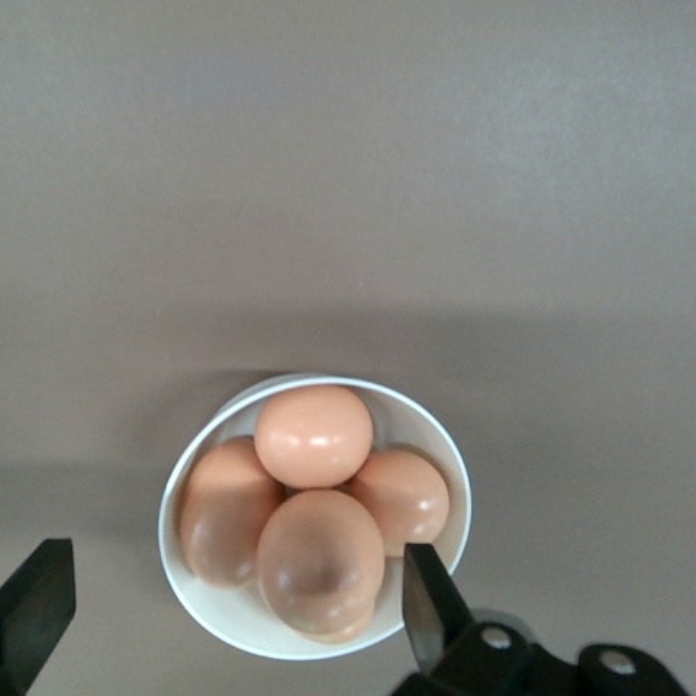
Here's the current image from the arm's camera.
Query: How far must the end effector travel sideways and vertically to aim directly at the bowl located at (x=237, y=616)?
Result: Left by 0.6cm, down by 5.3cm
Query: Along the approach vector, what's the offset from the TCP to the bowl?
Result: 5.3cm
